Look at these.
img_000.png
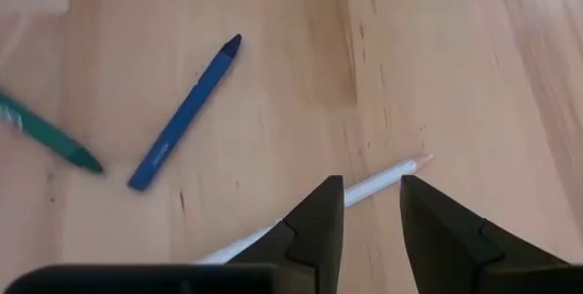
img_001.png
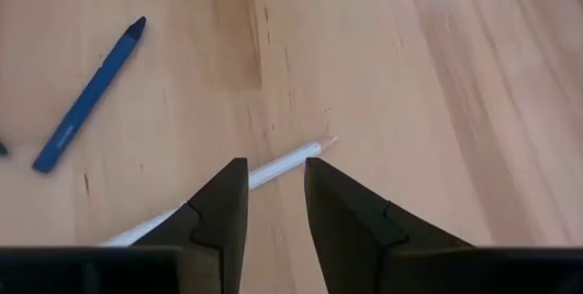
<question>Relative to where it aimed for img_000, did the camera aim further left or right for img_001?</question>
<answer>Right</answer>
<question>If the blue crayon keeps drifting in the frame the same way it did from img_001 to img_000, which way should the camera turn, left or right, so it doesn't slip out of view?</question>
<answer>Right</answer>
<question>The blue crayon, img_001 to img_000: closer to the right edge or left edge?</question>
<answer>Right edge</answer>
